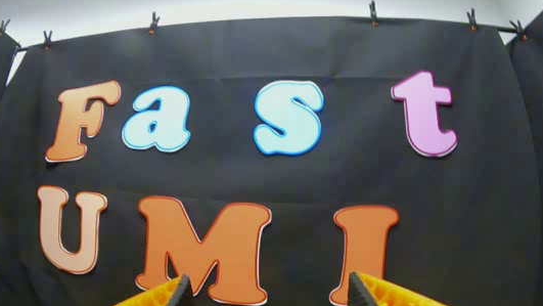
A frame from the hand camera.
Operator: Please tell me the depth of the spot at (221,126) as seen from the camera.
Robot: 88.2cm
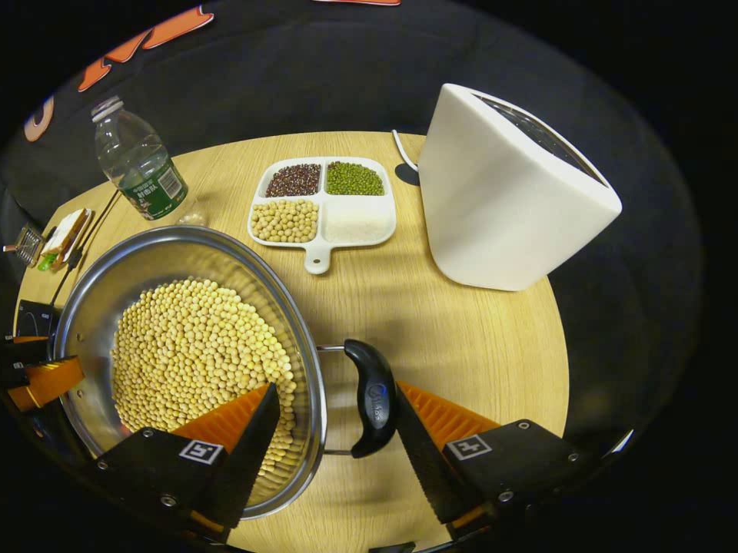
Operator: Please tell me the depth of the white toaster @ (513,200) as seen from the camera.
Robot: 12.4cm
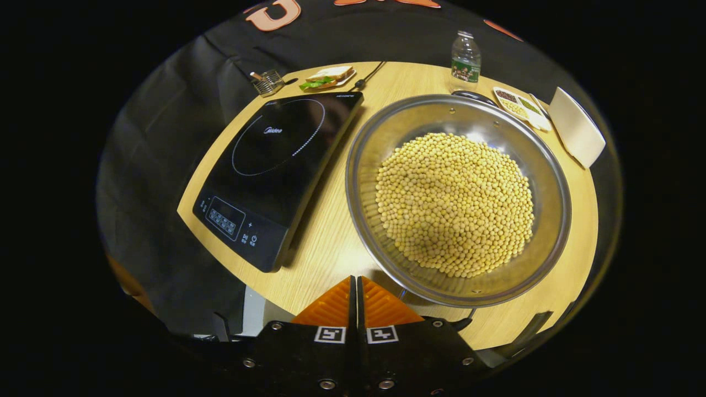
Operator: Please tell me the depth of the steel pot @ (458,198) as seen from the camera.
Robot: 18.5cm
